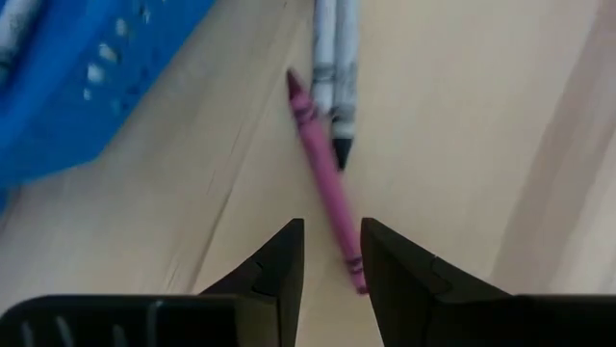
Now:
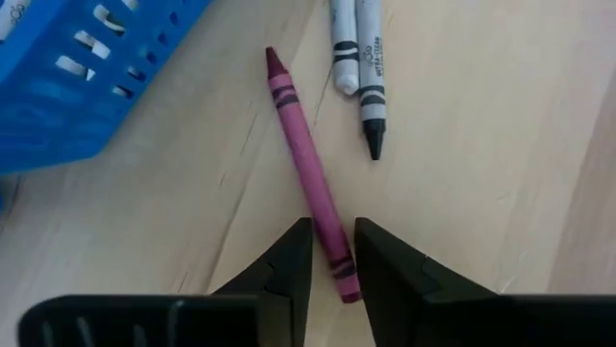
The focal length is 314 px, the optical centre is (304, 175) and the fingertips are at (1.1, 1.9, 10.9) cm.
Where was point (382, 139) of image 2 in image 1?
[350, 151]
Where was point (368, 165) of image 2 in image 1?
[336, 173]
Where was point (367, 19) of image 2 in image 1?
[344, 47]
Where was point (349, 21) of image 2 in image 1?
[329, 48]
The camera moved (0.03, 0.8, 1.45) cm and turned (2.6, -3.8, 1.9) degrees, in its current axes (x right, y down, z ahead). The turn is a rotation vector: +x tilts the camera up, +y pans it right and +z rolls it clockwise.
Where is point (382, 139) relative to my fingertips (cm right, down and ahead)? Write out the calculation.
Same point in image 1: (350, 151)
Lens distortion: small
Corrected for the turn = (350, 151) rotated by (-2.6, 3.8, -1.9) degrees = (371, 163)
Parallax in y = 163 - 139 = 24 px
Pixels from centre = 163 - 175 = -12 px
Depth = (focal length * move down - pixels from centre * move ahead) / parallax = (314 * 0.8 - (-12) * 1.45) / 24 = (251.2 - (-17.4)) / 24 = 268.6 / 24 = 11.2 cm
Right of the camera = (x - centre x) * depth / focal length = (382 - 304) * 11.2 / 314 = 2.8 cm
Down from the camera = (y - centre y) * depth / focal length = (139 - 175) * 11.2 / 314 = -1.3 cm
From the fingertips = (right, down, depth) - fingertips = (2.8, -1.3, 11.2) - (1.1, 1.9, 10.9) = (1.7, -3.2, 0.3) cm
Is that point where the fingertips would close? no
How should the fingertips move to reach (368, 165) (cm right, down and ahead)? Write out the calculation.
Same point in image 1: (336, 173)
Lens distortion: small
Corrected for the turn = (336, 173) rotated by (-2.6, 3.8, -1.9) degrees = (357, 186)
Parallax in y = 186 - 165 = 21 px
Pixels from centre = 186 - 175 = 11 px
Depth = (focal length * move down - pixels from centre * move ahead) / parallax = (314 * 0.8 - 11 * 1.45) / 21 = (251.2 - 15.95) / 21 = 235.25 / 21 = 11.2 cm
Right of the camera = (x - centre x) * depth / focal length = (368 - 304) * 11.2 / 314 = 2.3 cm
Down from the camera = (y - centre y) * depth / focal length = (165 - 175) * 11.2 / 314 = -0.4 cm
From the fingertips = (right, down, depth) - fingertips = (2.3, -0.4, 11.2) - (1.1, 1.9, 10.9) = (1.2, -2.3, 0.3) cm
Is that point where the fingertips would close? no
